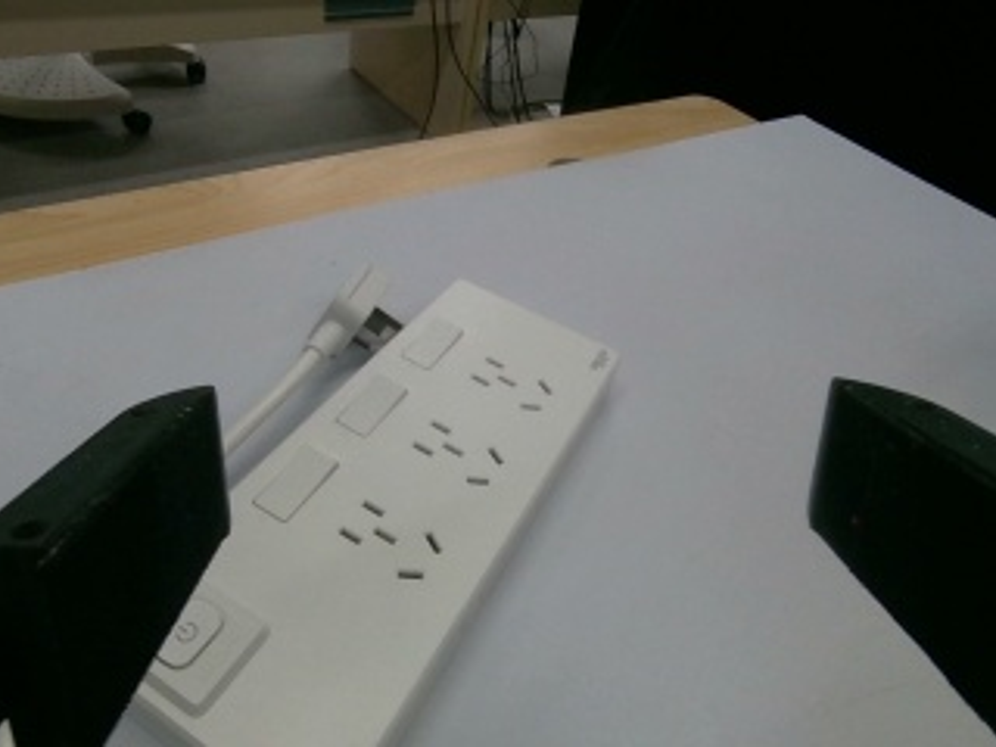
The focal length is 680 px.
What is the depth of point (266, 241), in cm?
36.4
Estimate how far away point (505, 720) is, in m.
0.207
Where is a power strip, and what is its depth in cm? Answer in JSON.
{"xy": [381, 508], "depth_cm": 22.5}
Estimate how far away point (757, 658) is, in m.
0.232
